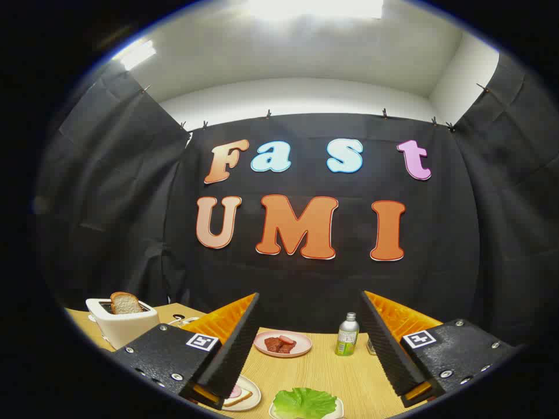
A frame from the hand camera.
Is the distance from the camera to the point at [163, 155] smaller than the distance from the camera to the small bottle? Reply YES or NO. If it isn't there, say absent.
NO
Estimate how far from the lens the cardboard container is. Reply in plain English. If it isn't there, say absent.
absent
